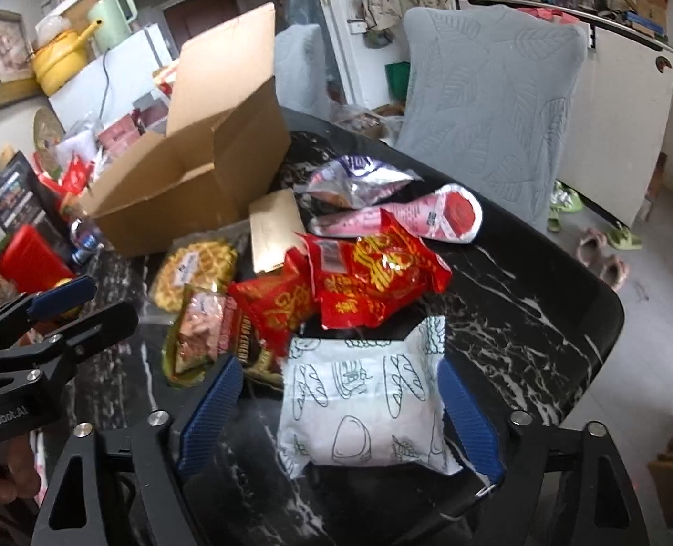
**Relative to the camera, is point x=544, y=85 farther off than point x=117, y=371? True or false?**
True.

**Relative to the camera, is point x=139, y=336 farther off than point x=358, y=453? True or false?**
True.

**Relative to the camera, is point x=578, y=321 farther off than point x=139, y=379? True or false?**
False.

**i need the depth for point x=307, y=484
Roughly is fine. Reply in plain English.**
I'd say 14 cm.

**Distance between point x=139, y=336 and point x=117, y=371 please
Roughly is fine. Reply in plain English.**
About 5 cm, straight-line.

